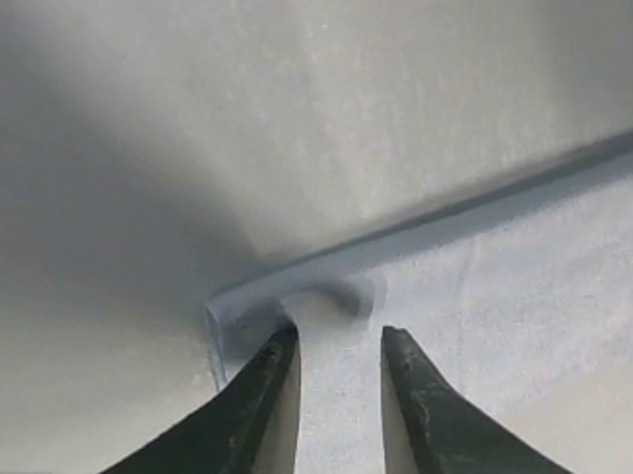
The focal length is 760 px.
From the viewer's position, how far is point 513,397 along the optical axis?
19.7 cm

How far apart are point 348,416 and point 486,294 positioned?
4.2 cm

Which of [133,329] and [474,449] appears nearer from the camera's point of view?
[474,449]

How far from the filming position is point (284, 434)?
4.65 inches

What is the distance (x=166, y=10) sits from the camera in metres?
0.108

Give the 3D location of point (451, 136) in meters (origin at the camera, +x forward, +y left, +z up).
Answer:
(0.141, -0.025, 0.019)

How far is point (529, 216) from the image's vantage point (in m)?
0.162

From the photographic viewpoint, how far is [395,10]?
0.401 ft

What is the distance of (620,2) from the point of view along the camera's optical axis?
0.458 feet

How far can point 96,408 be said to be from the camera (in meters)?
0.144

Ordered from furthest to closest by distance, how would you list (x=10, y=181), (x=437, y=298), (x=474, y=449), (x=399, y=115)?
(x=437, y=298), (x=399, y=115), (x=10, y=181), (x=474, y=449)

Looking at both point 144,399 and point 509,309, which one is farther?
point 509,309

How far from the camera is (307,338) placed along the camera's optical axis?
0.509 feet

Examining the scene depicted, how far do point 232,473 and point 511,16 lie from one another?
0.093 meters

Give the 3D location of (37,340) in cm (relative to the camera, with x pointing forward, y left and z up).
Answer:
(13.0, 4.7, -1.8)

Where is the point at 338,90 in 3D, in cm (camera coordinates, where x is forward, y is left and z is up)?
(12.7, -0.4, 2.4)

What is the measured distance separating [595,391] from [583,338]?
2.8cm

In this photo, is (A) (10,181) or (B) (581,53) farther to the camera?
(B) (581,53)

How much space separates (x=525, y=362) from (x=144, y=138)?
0.386ft

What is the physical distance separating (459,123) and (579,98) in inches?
1.10

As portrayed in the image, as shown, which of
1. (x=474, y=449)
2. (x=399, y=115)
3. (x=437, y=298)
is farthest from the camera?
(x=437, y=298)

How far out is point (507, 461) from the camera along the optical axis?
8.1 centimetres
